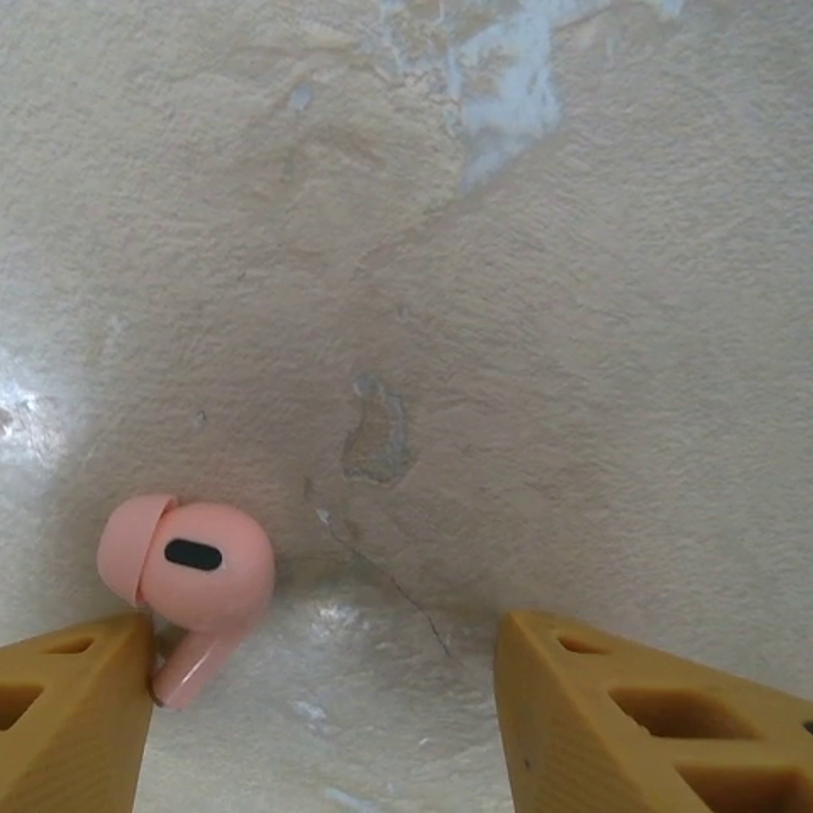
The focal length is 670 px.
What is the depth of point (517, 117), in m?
0.07
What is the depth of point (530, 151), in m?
0.07
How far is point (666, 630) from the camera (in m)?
0.09
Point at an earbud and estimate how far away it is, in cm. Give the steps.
Location: (195, 563)
Edge pixels: (157, 497), (228, 656)
Apparent size = √((228 − 157)² + (656 − 497)²) = 174 px
Real size ≈ 2.3 cm
Depth = focal length × real size ÷ apparent size = 670 × 2.3 ÷ 174 = 8.9 cm
